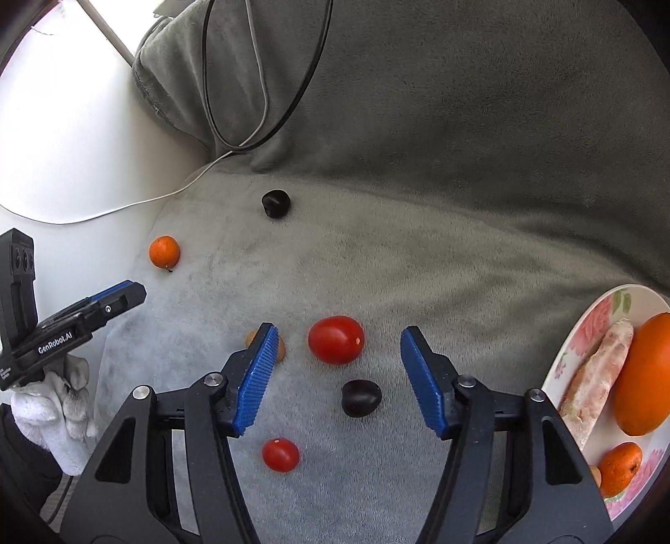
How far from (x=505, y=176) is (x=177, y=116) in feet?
1.162

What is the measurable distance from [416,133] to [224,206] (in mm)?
201

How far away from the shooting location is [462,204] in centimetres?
18.7

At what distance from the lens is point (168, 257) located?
0.767 ft

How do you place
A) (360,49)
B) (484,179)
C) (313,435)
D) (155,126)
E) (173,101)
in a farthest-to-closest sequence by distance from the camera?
(155,126) → (173,101) → (484,179) → (313,435) → (360,49)

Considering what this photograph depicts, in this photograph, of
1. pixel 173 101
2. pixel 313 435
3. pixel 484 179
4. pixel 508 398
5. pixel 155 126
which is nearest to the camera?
pixel 508 398

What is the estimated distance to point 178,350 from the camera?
0.654 feet

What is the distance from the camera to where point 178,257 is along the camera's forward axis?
0.247m

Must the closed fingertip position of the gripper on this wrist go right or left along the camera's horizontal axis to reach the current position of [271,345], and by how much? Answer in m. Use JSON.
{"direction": "left", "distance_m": 0.029}

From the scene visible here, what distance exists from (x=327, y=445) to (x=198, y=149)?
40.9cm

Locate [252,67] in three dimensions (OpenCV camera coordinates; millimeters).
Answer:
(-68, -159, 156)

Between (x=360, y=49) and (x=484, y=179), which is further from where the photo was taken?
(x=484, y=179)

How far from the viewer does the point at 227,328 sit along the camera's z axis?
0.632 ft

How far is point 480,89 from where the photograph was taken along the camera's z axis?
0.103m

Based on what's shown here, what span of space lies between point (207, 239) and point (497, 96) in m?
0.273

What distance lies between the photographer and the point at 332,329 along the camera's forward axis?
5.55 inches

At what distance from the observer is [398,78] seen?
125mm

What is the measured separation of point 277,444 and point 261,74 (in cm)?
26.7

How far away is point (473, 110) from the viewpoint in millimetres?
119

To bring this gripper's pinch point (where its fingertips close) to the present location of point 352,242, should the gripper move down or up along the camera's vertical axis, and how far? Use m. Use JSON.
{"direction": "up", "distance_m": 0.052}

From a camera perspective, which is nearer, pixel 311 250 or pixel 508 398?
pixel 508 398

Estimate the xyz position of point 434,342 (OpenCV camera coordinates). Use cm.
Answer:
(5.9, 4.7, 14.3)

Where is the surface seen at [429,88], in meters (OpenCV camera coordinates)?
(0.055, -0.105, 0.121)

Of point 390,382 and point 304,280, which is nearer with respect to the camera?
point 390,382

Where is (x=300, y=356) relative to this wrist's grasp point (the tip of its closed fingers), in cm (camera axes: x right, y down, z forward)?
(-2.6, 2.7, 3.7)

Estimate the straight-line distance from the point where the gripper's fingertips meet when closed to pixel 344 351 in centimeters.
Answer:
1.6

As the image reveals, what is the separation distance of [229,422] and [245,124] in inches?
10.81
